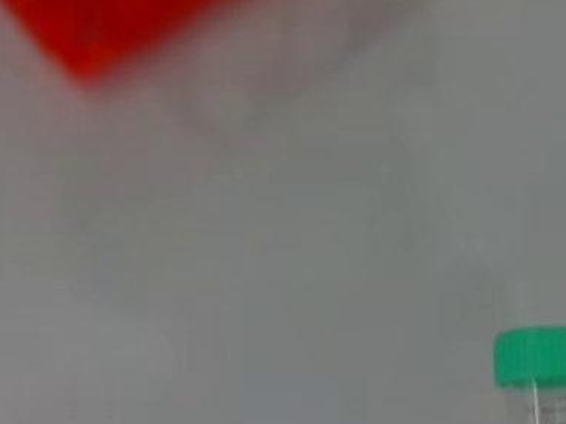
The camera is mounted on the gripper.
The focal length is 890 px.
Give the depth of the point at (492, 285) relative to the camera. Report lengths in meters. It's about 0.266 metres away.
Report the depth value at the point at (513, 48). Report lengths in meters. Its depth is about 0.299 metres.
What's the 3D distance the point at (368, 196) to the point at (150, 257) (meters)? The distance is about 0.069 metres.
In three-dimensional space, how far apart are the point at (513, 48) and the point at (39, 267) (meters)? About 0.166 metres apart.
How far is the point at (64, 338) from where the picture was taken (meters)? Approximately 0.253 metres.
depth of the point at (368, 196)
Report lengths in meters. About 0.279 metres from the camera.
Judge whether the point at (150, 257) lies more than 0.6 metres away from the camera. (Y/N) N
